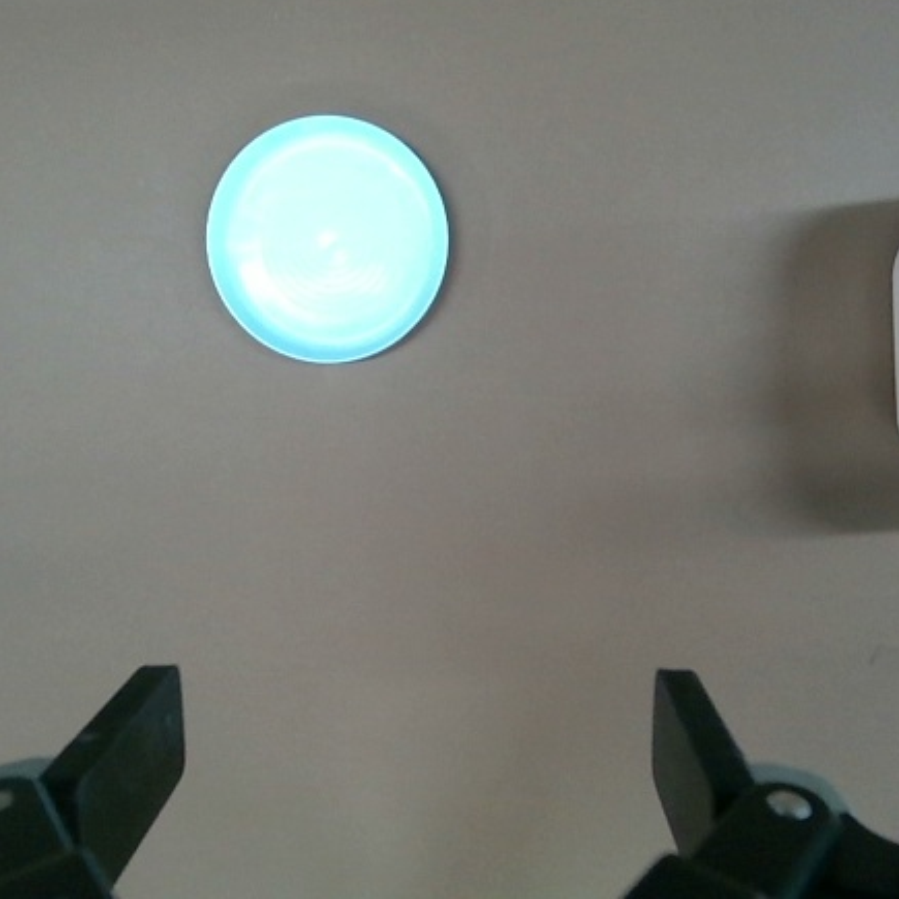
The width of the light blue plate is 18 cm.
